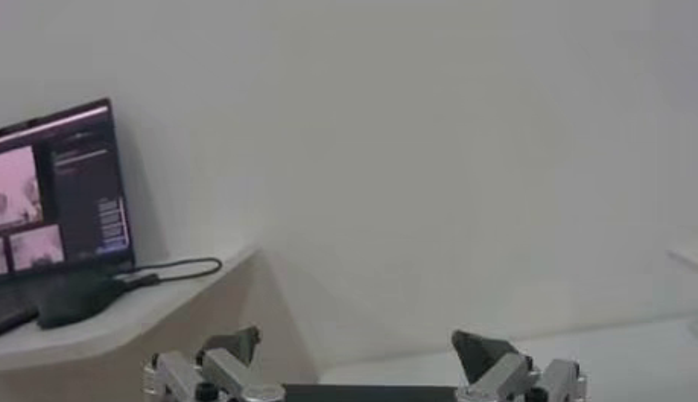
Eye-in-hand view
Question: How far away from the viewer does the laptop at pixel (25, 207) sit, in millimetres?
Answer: 772 millimetres

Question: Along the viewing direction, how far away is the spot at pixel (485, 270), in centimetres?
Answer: 68.0 centimetres

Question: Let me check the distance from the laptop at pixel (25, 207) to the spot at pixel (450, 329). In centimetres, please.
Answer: 67.9 centimetres

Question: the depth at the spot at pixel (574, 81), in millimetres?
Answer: 628 millimetres

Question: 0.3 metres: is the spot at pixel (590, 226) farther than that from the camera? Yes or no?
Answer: yes

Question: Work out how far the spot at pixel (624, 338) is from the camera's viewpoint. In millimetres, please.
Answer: 610 millimetres

